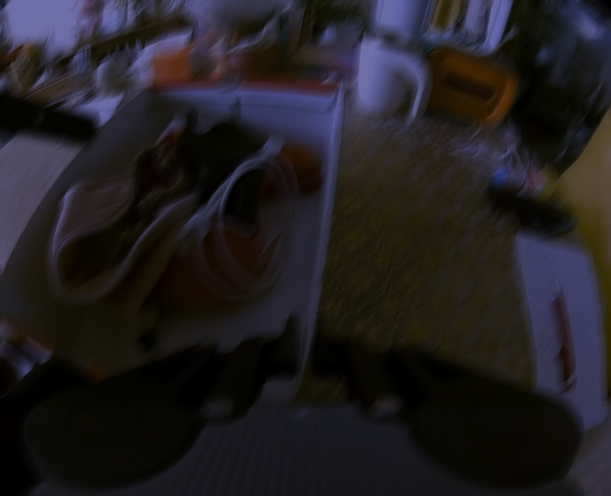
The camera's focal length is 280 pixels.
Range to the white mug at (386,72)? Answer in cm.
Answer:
34.1 cm
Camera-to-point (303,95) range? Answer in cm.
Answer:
23.7 cm
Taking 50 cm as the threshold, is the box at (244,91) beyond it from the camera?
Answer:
no
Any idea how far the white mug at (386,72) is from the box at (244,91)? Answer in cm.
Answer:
22.8 cm
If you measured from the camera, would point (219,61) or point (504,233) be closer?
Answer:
point (504,233)
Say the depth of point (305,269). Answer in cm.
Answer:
22.1 cm
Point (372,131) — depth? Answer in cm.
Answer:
37.7 cm
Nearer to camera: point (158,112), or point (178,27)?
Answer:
point (158,112)
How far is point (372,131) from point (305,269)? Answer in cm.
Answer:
26.3 cm
